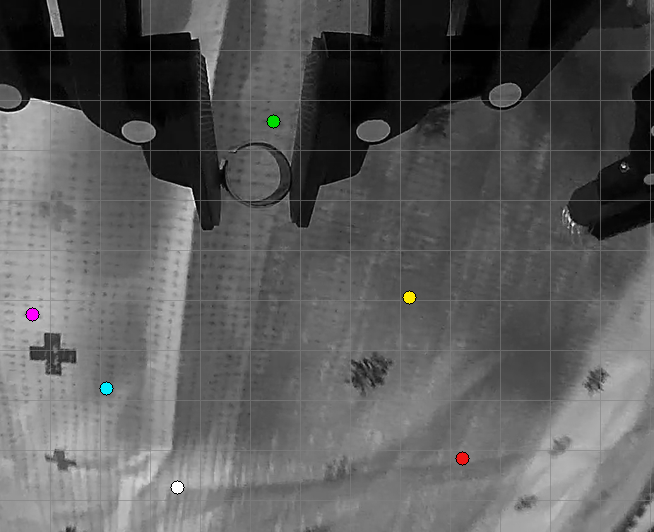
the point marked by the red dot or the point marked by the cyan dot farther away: point marked by the red dot
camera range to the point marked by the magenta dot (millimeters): 140
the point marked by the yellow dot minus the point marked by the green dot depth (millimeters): 41
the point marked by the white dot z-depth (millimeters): 182
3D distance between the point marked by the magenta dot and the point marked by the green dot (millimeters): 119
